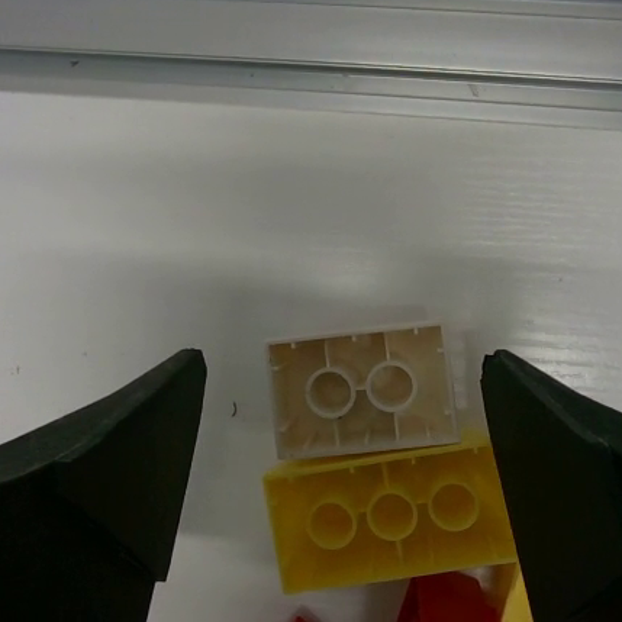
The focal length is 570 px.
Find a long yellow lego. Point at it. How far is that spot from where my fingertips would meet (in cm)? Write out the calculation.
Where the fingertips would meet: pixel (342, 364), depth ≈ 14.9 cm
Long yellow lego: pixel (382, 516), depth ≈ 14.2 cm
Forward = object depth − fingertip depth = 14.2 − 14.9 = -0.7 cm
Right of the fingertips ≈ 1.0 cm
Down from the fingertips ≈ 3.7 cm
Distance = √(forward² + right² + down²) = √((-0.7)² + 1.0² + 3.7²) = 3.9 cm
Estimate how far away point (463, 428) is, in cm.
16.3
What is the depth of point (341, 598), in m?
0.17
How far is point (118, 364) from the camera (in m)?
0.18
